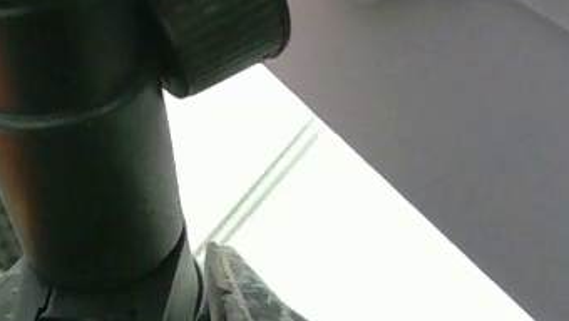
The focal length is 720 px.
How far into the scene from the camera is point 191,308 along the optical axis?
0.360ft

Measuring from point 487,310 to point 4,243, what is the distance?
567mm

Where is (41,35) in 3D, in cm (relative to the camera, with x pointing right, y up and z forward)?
(-2.6, 1.3, 7.4)

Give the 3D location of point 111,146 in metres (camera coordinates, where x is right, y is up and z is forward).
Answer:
(-0.021, 0.002, 0.087)

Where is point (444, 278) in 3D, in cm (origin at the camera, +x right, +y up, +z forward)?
(19.1, -14.7, 94.8)

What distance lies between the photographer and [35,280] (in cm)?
10.2

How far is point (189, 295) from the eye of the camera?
11.0cm

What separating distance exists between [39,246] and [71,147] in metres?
0.02

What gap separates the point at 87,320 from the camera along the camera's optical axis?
0.319 feet

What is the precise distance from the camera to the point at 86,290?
0.10 meters

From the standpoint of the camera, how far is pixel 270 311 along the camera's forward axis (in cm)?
10.5

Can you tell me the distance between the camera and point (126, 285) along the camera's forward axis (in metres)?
0.10

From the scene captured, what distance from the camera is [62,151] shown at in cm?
8.5

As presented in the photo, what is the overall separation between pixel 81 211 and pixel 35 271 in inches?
0.67

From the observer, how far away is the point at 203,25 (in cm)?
8.9
